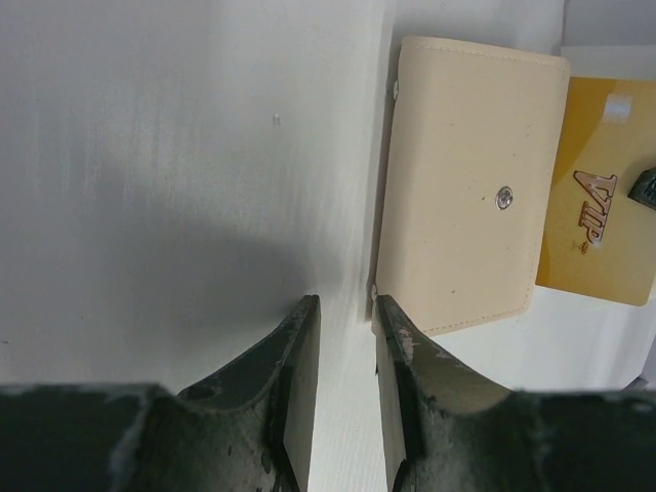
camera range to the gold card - 6.4 inches
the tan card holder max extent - 4.1 inches
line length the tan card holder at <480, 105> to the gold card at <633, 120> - 2.4 inches
